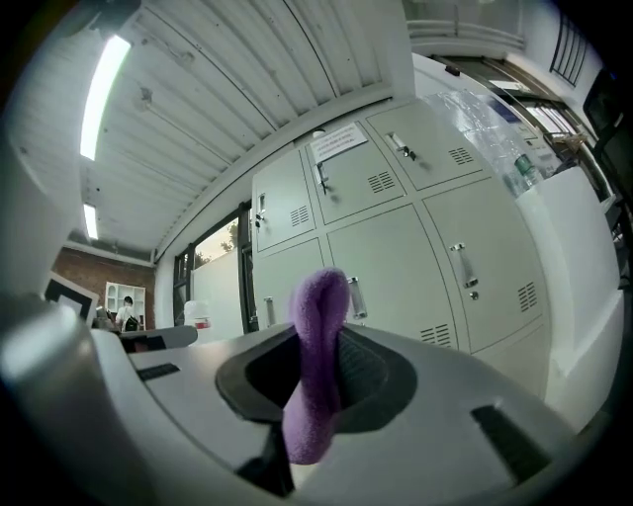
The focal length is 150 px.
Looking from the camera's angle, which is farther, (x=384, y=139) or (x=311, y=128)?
(x=311, y=128)

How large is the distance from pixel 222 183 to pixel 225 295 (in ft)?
4.738

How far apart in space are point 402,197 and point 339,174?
0.224m

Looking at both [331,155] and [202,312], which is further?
[202,312]

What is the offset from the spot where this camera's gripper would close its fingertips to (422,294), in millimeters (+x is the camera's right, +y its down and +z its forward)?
(258, 57, 201)

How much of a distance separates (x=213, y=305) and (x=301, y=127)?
98.68 inches

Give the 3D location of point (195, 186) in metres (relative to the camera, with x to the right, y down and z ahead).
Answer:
(-1.754, -0.892, 1.708)

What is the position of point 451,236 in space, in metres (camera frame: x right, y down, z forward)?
(0.338, -0.029, 0.304)

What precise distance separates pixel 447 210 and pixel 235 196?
216.0 cm

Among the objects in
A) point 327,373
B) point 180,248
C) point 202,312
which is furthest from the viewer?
point 180,248

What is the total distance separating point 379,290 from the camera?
0.355 meters

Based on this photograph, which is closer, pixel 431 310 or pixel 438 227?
pixel 431 310

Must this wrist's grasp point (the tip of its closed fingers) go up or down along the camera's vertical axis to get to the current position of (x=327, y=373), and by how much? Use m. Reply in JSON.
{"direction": "down", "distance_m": 0.033}

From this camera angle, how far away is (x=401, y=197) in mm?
384

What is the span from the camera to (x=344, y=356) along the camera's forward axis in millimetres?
83

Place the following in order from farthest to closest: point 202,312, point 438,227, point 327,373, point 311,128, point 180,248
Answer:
point 180,248
point 311,128
point 202,312
point 438,227
point 327,373

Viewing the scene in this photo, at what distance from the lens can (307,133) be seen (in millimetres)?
1321

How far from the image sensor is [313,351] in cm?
8.6

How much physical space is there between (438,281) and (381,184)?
31.4 centimetres

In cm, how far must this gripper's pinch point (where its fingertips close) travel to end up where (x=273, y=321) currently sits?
42.8

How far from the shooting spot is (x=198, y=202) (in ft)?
6.089

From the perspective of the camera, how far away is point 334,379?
0.084m

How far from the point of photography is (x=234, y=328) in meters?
1.542

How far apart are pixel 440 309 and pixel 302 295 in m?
0.374

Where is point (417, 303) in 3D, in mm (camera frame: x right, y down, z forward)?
(239, 133, 307)

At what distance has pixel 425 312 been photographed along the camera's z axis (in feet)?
0.965

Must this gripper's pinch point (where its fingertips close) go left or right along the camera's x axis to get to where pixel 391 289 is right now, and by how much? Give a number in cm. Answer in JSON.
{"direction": "right", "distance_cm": 18.9}
